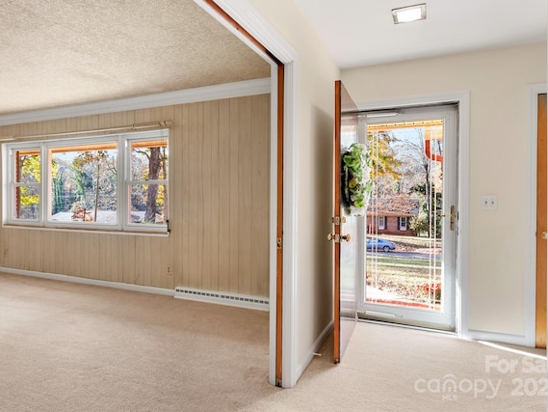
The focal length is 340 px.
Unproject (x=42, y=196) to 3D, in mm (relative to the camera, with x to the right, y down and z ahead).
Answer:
(-3444, -144, 5029)

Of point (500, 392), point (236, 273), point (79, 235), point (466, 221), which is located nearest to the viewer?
point (500, 392)

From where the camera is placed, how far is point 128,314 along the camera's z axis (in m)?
3.47

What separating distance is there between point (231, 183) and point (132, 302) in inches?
69.7

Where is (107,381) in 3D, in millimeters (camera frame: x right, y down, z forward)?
(-1081, 1138, 2188)

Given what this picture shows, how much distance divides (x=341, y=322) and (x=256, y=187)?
5.75 ft

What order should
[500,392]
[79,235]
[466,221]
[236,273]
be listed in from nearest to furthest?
[500,392], [466,221], [236,273], [79,235]

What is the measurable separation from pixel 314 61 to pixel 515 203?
2.01m

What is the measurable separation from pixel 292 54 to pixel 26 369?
2775 mm

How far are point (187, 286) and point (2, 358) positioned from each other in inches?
72.0

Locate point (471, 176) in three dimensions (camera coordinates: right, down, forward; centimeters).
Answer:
(169, -26, 286)

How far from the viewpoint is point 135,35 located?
255 centimetres

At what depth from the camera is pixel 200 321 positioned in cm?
328

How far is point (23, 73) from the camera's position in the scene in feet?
11.0

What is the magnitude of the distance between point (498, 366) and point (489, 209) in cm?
121

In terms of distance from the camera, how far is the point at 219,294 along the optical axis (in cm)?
387

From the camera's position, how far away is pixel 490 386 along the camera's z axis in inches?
85.0

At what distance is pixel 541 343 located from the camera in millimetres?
2691

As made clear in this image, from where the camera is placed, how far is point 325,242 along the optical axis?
9.67 feet

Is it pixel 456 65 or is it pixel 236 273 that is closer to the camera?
pixel 456 65

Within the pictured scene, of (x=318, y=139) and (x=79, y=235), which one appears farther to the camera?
(x=79, y=235)

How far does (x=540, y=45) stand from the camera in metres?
2.67
